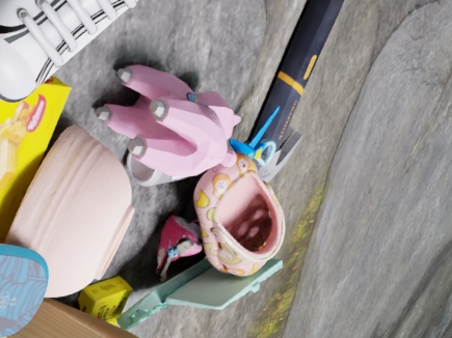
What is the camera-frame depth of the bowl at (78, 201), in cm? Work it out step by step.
Edges: (120, 162), (45, 297)
Real size across the view ≈ 12.8 cm
Size in pixels = √((120 - 45)² + (297 - 162)²) = 154 px
Focal length ≈ 950 px
Depth = focal length × real size / size in pixels = 950 × 12.8 / 154 = 79.0 cm
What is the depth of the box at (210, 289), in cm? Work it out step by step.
Edges: (116, 323), (282, 261)
Real size across the view ≈ 20.2 cm
Size in pixels = √((282 - 116)² + (323 - 261)²) = 177 px
Depth = focal length × real size / size in pixels = 950 × 20.2 / 177 = 108.4 cm
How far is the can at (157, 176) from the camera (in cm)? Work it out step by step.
Edges: (126, 153), (186, 178)
Real size across the view ≈ 6.5 cm
Size in pixels = √((186 - 126)² + (178 - 153)²) = 65 px
Depth = focal length × real size / size in pixels = 950 × 6.5 / 65 = 95.0 cm
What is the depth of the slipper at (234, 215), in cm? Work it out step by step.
Edges: (239, 154), (239, 276)
Real size across the view ≈ 12.8 cm
Size in pixels = 276 - 154 = 122 px
Depth = focal length × real size / size in pixels = 950 × 12.8 / 122 = 99.7 cm
